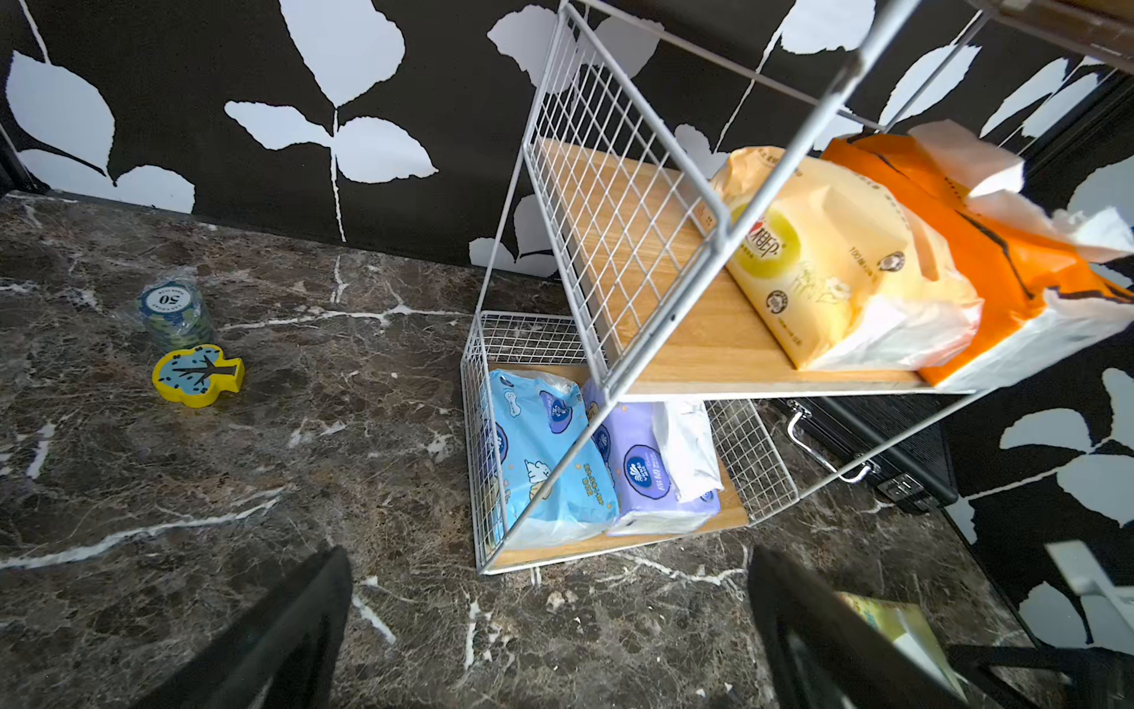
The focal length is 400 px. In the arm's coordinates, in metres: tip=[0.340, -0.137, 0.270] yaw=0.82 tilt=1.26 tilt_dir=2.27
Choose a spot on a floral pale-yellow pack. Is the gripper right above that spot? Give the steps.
Floral pale-yellow pack: pixel (844, 272)
Spot straight below the gripper: (424, 690)
Gap right in the picture ≈ 0.128 m
Gap up in the picture ≈ 0.121 m
Picture right, in the arm's axes = (cos(yaw), sin(yaw)) = (cos(0.82), sin(0.82)) = (0.682, 0.731)
Picture up, in the arm's axes = (-sin(yaw), cos(yaw)) = (-0.731, 0.682)
Move = gap right · picture right + gap up · picture up = 0.128 · (0.682, 0.731) + 0.121 · (-0.731, 0.682) = (-0.001, 0.176) m
New position = tip + move = (0.340, -0.137) + (-0.001, 0.176) = (0.339, 0.039) m
Distance to move = √((-0.001)² + 0.176²) = 0.176 m
Lined up (within 0.02 m)? 0.176 ≥ 0.02, so no
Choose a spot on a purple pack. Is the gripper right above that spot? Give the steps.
Purple pack: pixel (623, 439)
Spot straight below the gripper: (424, 690)
Gap right in the picture ≈ 0.127 m
Gap up in the picture ≈ 0.161 m
Picture right, in the arm's axes = (cos(yaw), sin(yaw)) = (cos(0.82), sin(0.82)) = (0.682, 0.731)
Picture up, in the arm's axes = (-sin(yaw), cos(yaw)) = (-0.731, 0.682)
Move = gap right · picture right + gap up · picture up = 0.127 · (0.682, 0.731) + 0.161 · (-0.731, 0.682) = (-0.031, 0.203) m
New position = tip + move = (0.340, -0.137) + (-0.031, 0.203) = (0.309, 0.066) m
Distance to move = √((-0.031)² + 0.203²) = 0.205 m
Lined up (within 0.02 m)? 0.205 ≥ 0.02, so no
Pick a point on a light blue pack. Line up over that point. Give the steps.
Light blue pack: pixel (537, 400)
Spot straight below the gripper: (424, 690)
Gap right in the picture ≈ 0.051 m
Gap up in the picture ≈ 0.194 m
Picture right, in the arm's axes = (cos(yaw), sin(yaw)) = (cos(0.82), sin(0.82)) = (0.682, 0.731)
Picture up, in the arm's axes = (-sin(yaw), cos(yaw)) = (-0.731, 0.682)
Move = gap right · picture right + gap up · picture up = 0.051 · (0.682, 0.731) + 0.194 · (-0.731, 0.682) = (-0.107, 0.170) m
New position = tip + move = (0.340, -0.137) + (-0.107, 0.170) = (0.233, 0.033) m
Distance to move = √((-0.107)² + 0.170²) = 0.201 m
Lined up already (within 0.02 m)? 0.201 ≥ 0.02, so no
